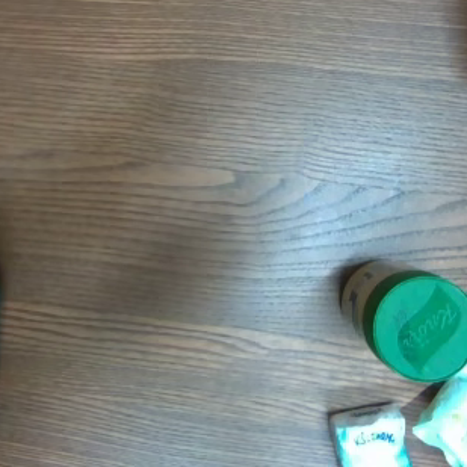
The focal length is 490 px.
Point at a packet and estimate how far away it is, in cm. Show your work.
Pixel: (366, 426)
Opposite edges: (334, 443), (404, 433)
Apparent size = sqrt((404 - 334)^2 + (443 - 433)^2) = 71 px
True size: about 5.1 cm
Depth = focal length * true size / apparent size = 490 * 5.1 / 71 = 35.2 cm
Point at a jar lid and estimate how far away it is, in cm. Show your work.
Pixel: (423, 337)
Opposite edges: (394, 369), (455, 287)
Apparent size = sqrt((455 - 394)^2 + (369 - 287)^2) = 102 px
True size: about 6.2 cm
Depth = focal length * true size / apparent size = 490 * 6.2 / 102 = 29.8 cm
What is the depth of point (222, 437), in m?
0.38
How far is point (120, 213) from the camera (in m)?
0.39
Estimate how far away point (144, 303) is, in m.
0.39
